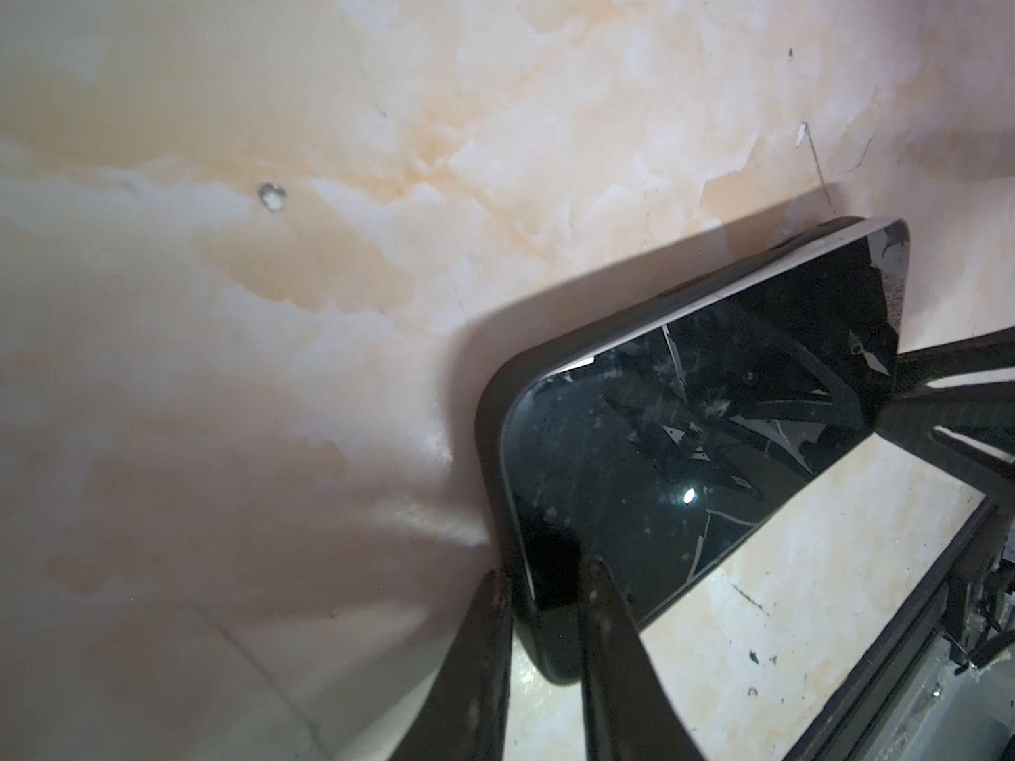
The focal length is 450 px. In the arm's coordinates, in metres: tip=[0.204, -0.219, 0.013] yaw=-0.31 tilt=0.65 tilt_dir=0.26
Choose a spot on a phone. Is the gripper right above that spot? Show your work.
Phone: pixel (693, 440)
Where the gripper would land: (537, 598)
Error right in the picture: about 0.041 m
Error up in the picture: about 0.026 m
Picture right, in the arm's axes = (cos(yaw), sin(yaw)) = (cos(-0.31), sin(-0.31)) = (0.952, -0.305)
Picture up, in the arm's axes = (-sin(yaw), cos(yaw)) = (0.305, 0.952)
Move = error right * picture right + error up * picture up = 0.041 * (0.952, -0.305) + 0.026 * (0.305, 0.952) = (0.047, 0.012) m
Target = tip + move = (0.204, -0.219) + (0.047, 0.012) = (0.251, -0.207) m
Length of the move = sqrt(0.047^2 + 0.012^2) = 0.049 m
Lined up (within 0.02 m)? 0.049 >= 0.02, so no
